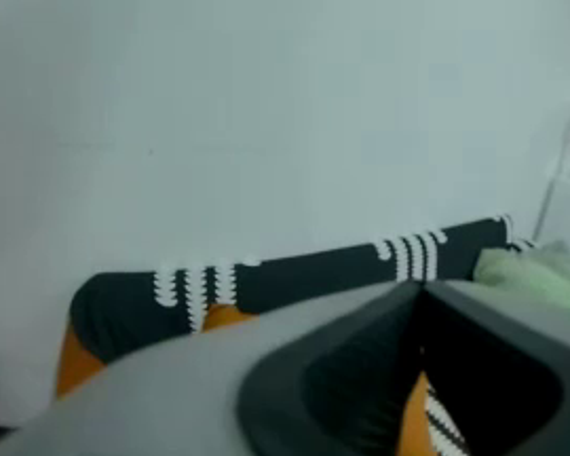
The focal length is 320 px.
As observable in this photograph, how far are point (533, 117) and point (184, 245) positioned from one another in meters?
1.559

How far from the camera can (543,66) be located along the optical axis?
3.353ft

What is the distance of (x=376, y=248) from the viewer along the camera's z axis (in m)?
1.113

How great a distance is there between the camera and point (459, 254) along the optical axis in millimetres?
1266

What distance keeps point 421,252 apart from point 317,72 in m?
0.801

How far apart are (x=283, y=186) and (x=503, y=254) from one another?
103.4cm

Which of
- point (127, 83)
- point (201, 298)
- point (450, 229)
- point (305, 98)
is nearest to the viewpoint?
point (127, 83)

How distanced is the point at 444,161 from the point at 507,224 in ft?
2.214

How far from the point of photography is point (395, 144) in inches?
37.33

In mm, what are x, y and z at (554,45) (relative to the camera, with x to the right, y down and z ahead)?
(1266, -837, 980)

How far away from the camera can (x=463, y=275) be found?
4.186 ft

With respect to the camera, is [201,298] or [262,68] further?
[201,298]

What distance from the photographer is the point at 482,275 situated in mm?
1208

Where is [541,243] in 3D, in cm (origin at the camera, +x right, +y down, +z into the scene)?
(157.9, 20.7, 163.9)

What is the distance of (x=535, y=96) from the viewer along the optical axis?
109.1cm

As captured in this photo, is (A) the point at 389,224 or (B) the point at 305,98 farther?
(A) the point at 389,224

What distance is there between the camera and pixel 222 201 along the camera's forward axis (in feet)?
2.803

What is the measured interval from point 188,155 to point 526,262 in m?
1.322

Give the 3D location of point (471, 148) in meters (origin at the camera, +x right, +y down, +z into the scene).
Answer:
(0.732, -0.290, 1.091)

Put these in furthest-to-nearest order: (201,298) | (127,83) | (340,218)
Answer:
(340,218)
(201,298)
(127,83)

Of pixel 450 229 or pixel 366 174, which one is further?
pixel 450 229

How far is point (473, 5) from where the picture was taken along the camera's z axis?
762mm

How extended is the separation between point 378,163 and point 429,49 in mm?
409
